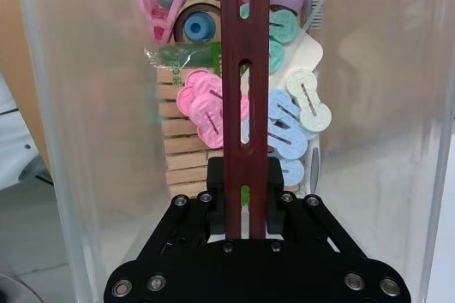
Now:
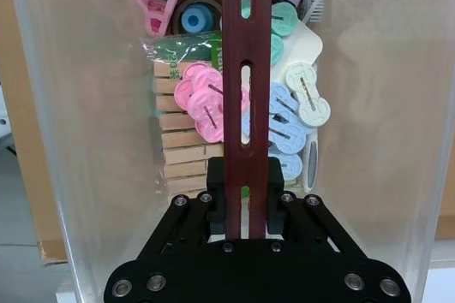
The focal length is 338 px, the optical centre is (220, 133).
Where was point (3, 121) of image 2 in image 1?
[28, 146]
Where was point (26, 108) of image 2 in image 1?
[35, 108]
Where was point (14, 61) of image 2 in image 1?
[18, 75]
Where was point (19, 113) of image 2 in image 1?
[31, 113]
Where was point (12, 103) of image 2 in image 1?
[24, 107]
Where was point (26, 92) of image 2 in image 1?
[33, 95]
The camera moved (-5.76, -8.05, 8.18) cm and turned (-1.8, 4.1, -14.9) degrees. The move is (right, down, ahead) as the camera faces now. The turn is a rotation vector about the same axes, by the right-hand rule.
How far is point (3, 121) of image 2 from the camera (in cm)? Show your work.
Same point in image 1: (28, 146)
Lens distortion: small
Without the rotation = (28, 146) rotated by (1.8, -4.1, 14.9) degrees = (-1, 80)
Parallax in y = 80 - 121 = -41 px
Pixels from centre = 80 - 133 = -53 px
Depth = (focal length · move down - pixels from centre · move ahead) / parallax = (338 · (-8.05) - (-53) · 8.18) / (-41) = (-2720.9 - (-433.54)) / (-41) = -2287.36 / (-41) = 55.8 cm
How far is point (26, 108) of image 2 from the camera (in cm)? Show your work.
Same point in image 1: (35, 108)
Lens distortion: small
Without the rotation = (35, 108) rotated by (1.8, -4.1, 14.9) degrees = (16, 44)
Parallax in y = 44 - 108 = -64 px
Pixels from centre = 44 - 133 = -89 px
Depth = (focal length · move down - pixels from centre · move ahead) / parallax = (338 · (-8.05) - (-89) · 8.18) / (-64) = (-2720.9 - (-728.02)) / (-64) = -1992.88 / (-64) = 31.1 cm
